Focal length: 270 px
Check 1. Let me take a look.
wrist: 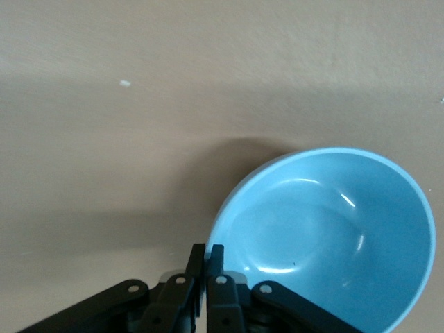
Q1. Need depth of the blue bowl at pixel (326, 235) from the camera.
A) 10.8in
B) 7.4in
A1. B)

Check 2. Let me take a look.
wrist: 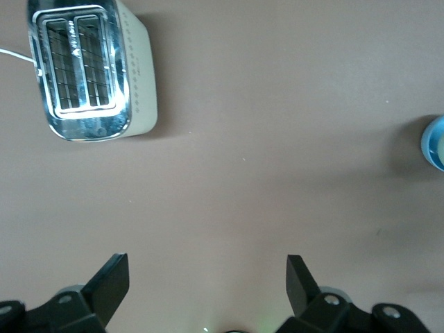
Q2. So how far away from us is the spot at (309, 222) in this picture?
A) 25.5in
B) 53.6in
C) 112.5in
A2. A)

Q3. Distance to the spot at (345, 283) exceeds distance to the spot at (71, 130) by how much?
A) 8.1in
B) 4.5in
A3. A)

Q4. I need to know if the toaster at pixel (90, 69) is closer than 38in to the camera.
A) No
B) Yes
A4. B)

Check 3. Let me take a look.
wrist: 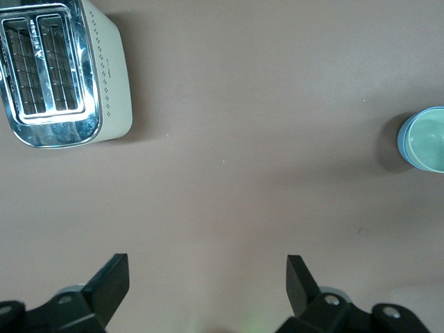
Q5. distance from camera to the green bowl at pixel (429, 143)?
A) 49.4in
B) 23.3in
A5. B)

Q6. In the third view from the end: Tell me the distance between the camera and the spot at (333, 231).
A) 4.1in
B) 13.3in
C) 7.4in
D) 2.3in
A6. C)

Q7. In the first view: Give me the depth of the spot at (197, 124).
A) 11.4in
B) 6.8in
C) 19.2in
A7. B)

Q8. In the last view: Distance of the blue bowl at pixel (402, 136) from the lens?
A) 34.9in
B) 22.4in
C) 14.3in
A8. B)

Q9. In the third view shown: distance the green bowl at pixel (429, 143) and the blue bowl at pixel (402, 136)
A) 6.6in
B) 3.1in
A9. B)

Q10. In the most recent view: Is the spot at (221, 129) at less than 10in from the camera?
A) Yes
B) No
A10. B)

